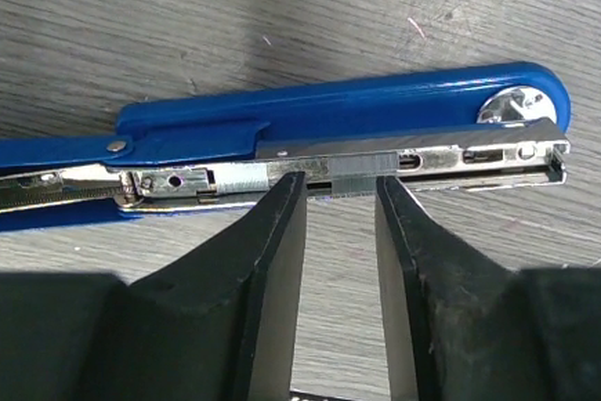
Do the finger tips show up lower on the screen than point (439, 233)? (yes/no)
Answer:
no
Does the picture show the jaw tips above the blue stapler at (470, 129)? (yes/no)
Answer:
no
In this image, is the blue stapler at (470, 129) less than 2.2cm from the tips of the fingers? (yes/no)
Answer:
no
